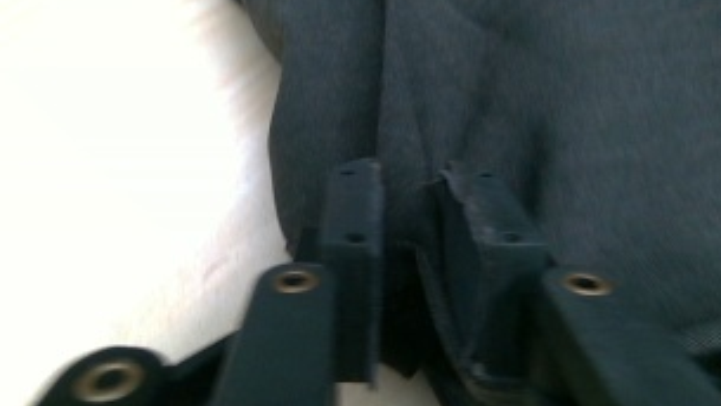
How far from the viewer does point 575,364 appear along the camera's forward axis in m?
0.062

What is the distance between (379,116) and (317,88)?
0.021 m

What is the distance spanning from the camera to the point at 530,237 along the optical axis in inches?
3.17

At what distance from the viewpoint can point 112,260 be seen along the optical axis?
144 millimetres

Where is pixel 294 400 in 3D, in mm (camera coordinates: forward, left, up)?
(53, 7, -20)

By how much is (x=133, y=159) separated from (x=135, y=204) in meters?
0.015

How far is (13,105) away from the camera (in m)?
0.161

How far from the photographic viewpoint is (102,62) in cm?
17.1

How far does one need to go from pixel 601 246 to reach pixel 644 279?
1.4 centimetres

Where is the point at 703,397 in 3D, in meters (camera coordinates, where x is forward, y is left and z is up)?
(0.053, -0.035, -0.020)

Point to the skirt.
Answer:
(599, 48)

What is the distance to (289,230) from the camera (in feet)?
0.467

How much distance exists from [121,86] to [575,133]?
15.0 cm

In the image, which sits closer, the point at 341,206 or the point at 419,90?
the point at 341,206

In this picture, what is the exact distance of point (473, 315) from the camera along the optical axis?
84 mm

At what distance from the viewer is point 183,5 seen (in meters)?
0.186

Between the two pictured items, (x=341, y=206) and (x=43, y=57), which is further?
(x=43, y=57)
